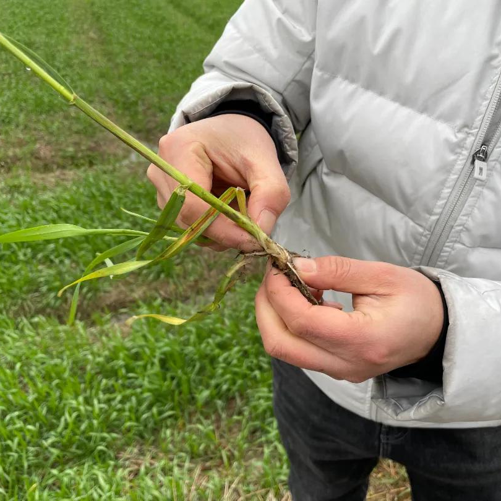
Euclidean the jacket cuff seen at [238, 92]–pixel [380, 127]	11.1cm
the green wheat leaf seen at [37, 236] distance from viewpoint	32.3cm
straight-line distance pixel [490, 171] to the green wheat leaf seen at [37, 236]	29.4cm
distance the curled leaf blade seen at [208, 308] to the plant root seen at [286, 267]	6.9cm
